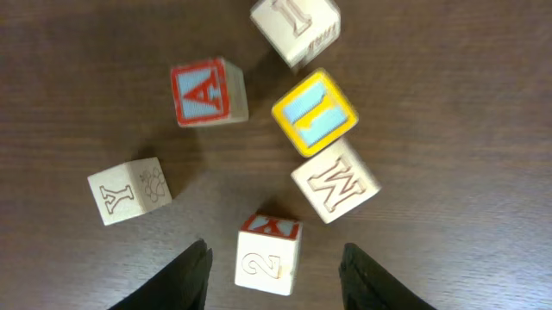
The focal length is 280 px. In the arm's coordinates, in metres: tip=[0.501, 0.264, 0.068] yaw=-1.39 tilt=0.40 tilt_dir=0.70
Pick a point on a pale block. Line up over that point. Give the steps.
Pale block: at (336, 182)
Spot straight below the gripper: (299, 203)
Gap right in the image ≈ 0.021 m
Gap up in the image ≈ 0.020 m
Image right, in the arm's axes = (cos(yaw), sin(yaw)) = (cos(-1.39), sin(-1.39)) = (0.180, -0.984)
Image up, in the arm's axes = (-sin(yaw), cos(yaw)) = (0.984, 0.180)
Move = gap right · image right + gap up · image up = 0.021 · (0.180, -0.984) + 0.020 · (0.984, 0.180) = (0.023, -0.017) m
Target = tip + move = (0.501, 0.264) + (0.023, -0.017) = (0.524, 0.247) m
Distance to move = √(0.023² + (-0.017)²) = 0.029 m
Lined up to begin with (within 0.02 m)? 0.029 ≥ 0.02, so no
